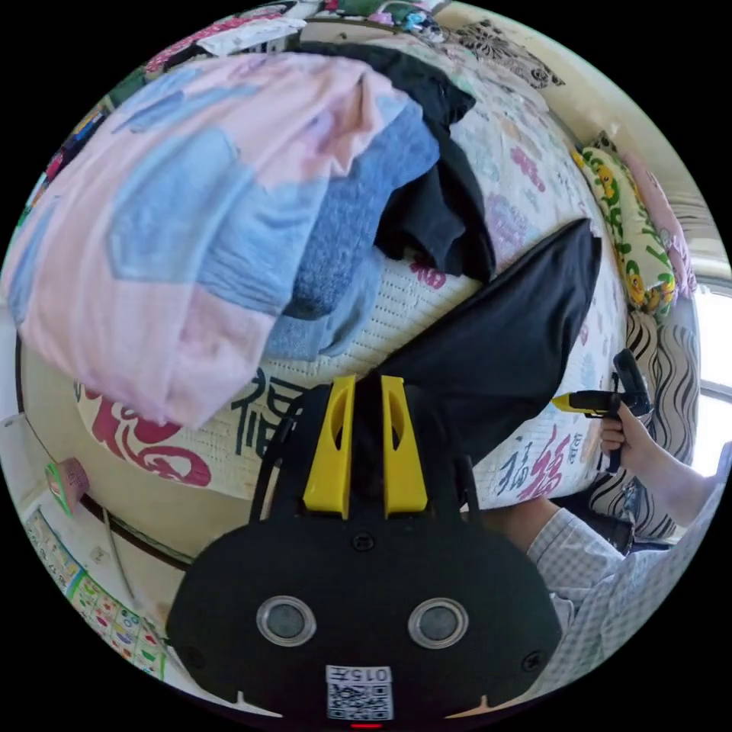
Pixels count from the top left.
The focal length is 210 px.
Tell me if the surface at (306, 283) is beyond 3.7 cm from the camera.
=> yes
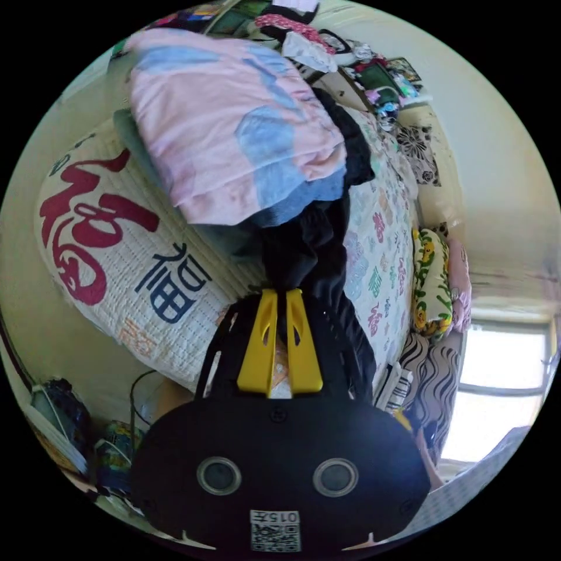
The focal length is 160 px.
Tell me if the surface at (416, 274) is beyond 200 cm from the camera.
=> no
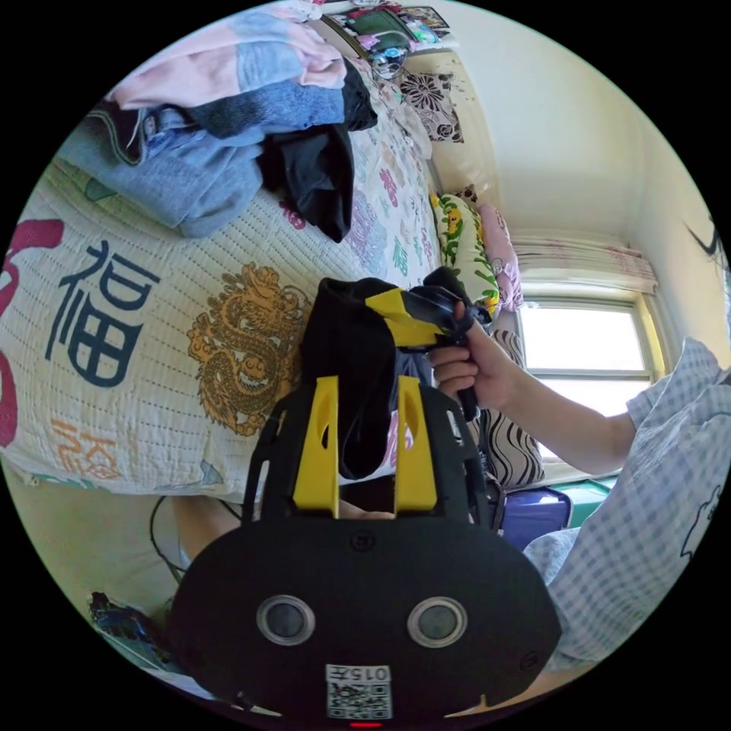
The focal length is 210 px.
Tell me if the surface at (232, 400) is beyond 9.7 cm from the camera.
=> yes
